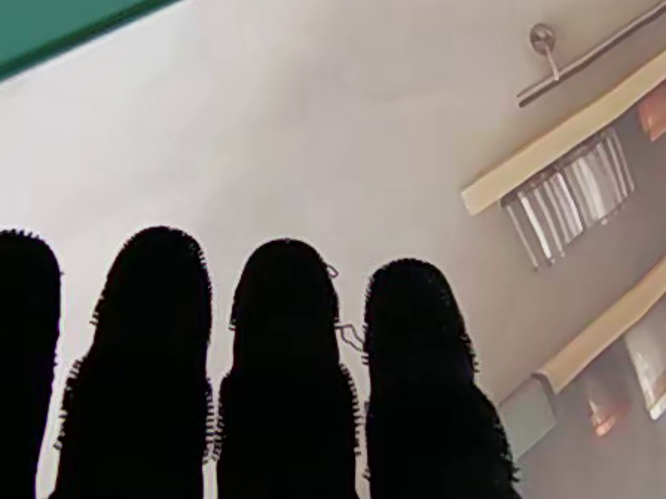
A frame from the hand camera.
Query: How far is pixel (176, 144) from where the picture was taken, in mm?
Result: 644 mm.
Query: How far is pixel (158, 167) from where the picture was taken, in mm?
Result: 638 mm.
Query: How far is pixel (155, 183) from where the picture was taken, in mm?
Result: 638 mm.
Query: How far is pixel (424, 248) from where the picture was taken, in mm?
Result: 767 mm.
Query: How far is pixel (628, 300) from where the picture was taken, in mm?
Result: 916 mm.
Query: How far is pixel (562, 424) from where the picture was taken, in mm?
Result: 875 mm.
